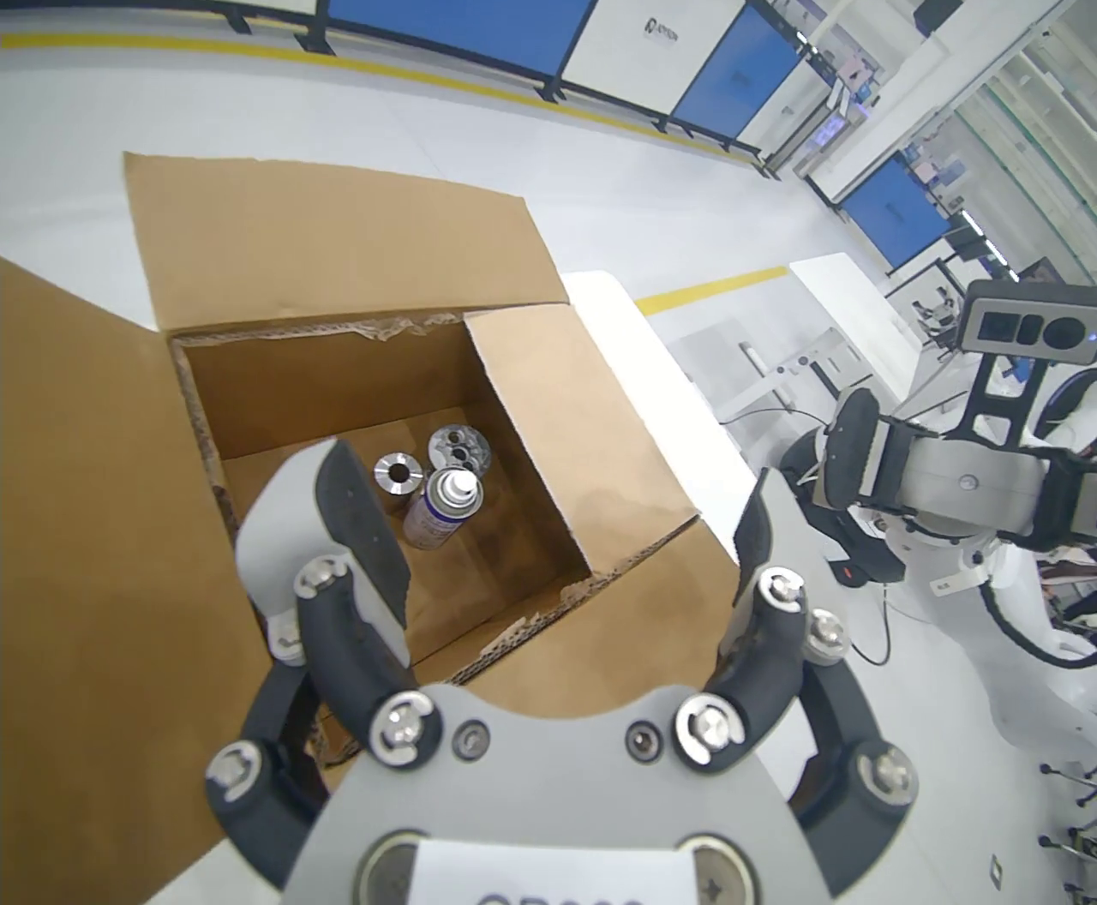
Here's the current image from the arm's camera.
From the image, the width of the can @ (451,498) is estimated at 3.9 cm.
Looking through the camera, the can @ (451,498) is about 30.6 cm away.
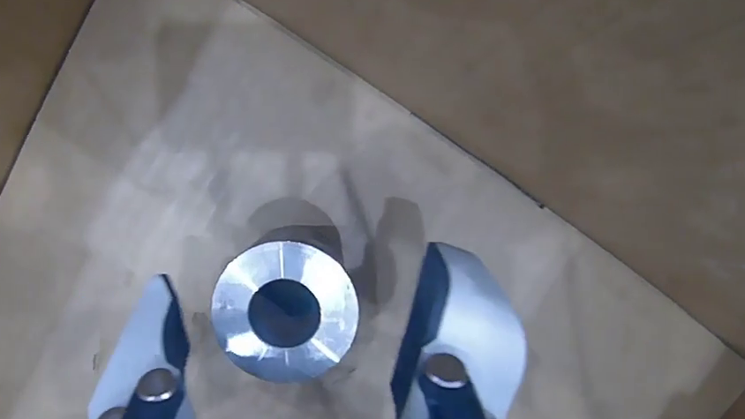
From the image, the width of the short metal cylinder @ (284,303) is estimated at 3.8 cm.
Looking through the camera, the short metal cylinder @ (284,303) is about 11.7 cm away.
